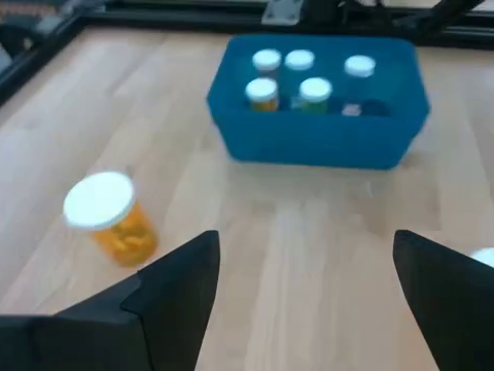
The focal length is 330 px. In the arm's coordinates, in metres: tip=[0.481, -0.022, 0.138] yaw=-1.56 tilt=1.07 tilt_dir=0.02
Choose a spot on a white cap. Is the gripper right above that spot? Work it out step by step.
White cap: pixel (98, 204)
Where the gripper would land: (297, 361)
Offset right in the image: about -0.129 m
Offset up in the image: about 0.076 m
Image right, in the arm's axes = (cos(yaw), sin(yaw)) = (cos(-1.56), sin(-1.56)) = (0.011, -1.000)
Image up, in the arm's axes = (-sin(yaw), cos(yaw)) = (1.000, 0.011)
Move = offset right * image right + offset up * image up = -0.129 * (0.011, -1.000) + 0.076 * (1.000, 0.011) = (0.075, 0.130) m
Goal = tip + move = (0.481, -0.022) + (0.075, 0.130) = (0.556, 0.108) m
Distance to move = sqrt(0.075^2 + 0.130^2) = 0.150 m
Lined up (within 0.02 m)? 0.150 >= 0.02, so no
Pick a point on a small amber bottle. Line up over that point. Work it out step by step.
Small amber bottle: pixel (262, 87)
Where the gripper would land: (297, 361)
Offset right in the image: about -0.026 m
Offset up in the image: about 0.203 m
Image right, in the arm's axes = (cos(yaw), sin(yaw)) = (cos(-1.56), sin(-1.56)) = (0.011, -1.000)
Image up, in the arm's axes = (-sin(yaw), cos(yaw)) = (1.000, 0.011)
Move = offset right * image right + offset up * image up = -0.026 * (0.011, -1.000) + 0.203 * (1.000, 0.011) = (0.203, 0.028) m
Goal = tip + move = (0.481, -0.022) + (0.203, 0.028) = (0.684, 0.006) m
Distance to move = sqrt(0.203^2 + 0.028^2) = 0.205 m
Already lined up (within 0.02 m)? 0.205 >= 0.02, so no
